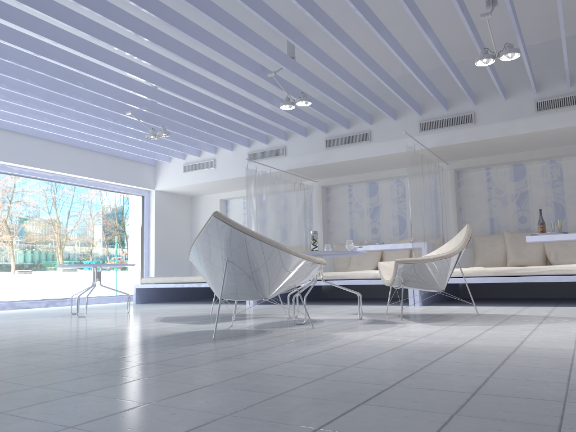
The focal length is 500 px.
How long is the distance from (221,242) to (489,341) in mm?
1598

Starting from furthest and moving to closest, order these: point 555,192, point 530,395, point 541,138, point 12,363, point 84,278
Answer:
1. point 84,278
2. point 555,192
3. point 541,138
4. point 12,363
5. point 530,395

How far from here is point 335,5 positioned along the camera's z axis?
5.06m

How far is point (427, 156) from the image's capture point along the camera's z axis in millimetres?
6466

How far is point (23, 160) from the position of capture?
7019mm

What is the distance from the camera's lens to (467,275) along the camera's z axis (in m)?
5.24

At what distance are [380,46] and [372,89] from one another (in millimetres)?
1107

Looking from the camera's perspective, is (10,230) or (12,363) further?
(10,230)

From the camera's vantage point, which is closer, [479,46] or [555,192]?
[479,46]

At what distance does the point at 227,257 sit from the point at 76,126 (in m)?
4.88

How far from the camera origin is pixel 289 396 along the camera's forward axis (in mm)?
1446

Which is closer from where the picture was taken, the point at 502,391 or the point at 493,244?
the point at 502,391

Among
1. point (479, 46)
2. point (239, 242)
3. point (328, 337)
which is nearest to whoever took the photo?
point (328, 337)

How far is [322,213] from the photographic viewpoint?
333 inches

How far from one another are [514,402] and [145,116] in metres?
6.18

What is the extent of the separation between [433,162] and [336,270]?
239 centimetres

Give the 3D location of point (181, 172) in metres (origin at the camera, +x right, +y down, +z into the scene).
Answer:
(-1.89, -0.76, 8.84)

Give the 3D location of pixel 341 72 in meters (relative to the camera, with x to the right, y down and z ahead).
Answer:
(0.57, -1.54, 5.37)

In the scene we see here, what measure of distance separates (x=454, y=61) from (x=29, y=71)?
5.07 m

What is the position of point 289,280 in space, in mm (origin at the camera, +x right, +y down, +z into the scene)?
(9, 408, 3158)

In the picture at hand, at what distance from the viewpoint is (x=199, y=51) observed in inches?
237

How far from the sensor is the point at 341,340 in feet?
8.92

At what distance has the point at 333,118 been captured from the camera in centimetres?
680
